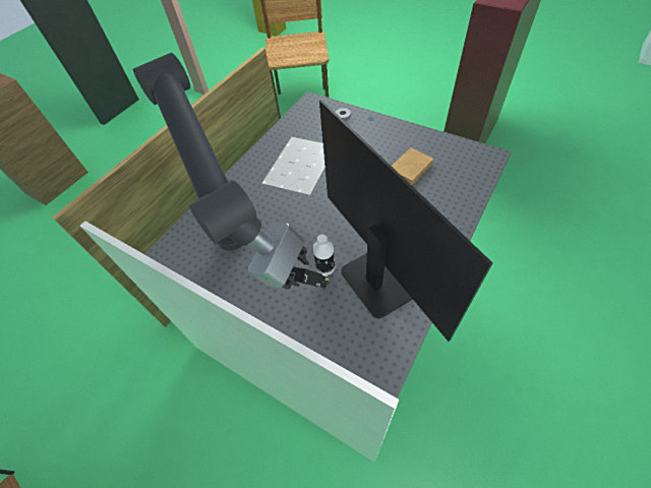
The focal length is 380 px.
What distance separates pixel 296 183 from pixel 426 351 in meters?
1.033

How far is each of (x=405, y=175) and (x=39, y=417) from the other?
2002 mm

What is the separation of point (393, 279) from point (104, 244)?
89.1 cm

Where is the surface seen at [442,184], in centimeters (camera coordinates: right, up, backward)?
(45.3, 22.9, -146.6)

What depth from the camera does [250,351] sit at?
1.170 meters

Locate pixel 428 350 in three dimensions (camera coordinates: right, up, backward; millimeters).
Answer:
(504, -518, -1854)

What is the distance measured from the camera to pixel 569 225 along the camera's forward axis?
222.7cm

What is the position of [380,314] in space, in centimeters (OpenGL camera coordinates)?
(16.9, -21.6, -116.0)

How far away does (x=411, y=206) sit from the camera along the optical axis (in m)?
0.815

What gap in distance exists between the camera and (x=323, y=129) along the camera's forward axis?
3.408 feet

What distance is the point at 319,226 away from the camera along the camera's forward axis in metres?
1.386

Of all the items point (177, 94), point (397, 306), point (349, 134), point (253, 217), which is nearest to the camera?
point (253, 217)

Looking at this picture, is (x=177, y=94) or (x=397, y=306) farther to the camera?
(x=397, y=306)

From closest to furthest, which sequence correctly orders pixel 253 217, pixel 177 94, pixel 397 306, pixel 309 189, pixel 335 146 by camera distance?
pixel 253 217 → pixel 177 94 → pixel 335 146 → pixel 397 306 → pixel 309 189

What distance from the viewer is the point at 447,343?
1.869 m

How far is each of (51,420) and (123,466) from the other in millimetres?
448

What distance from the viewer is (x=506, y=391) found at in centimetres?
172.2

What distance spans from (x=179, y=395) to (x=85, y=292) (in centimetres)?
89.0

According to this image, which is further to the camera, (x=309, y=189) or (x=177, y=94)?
(x=309, y=189)

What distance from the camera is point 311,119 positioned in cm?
175.0

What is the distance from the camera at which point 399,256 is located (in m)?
0.990

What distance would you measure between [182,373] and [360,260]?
116.3 centimetres

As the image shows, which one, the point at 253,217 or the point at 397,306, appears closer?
the point at 253,217
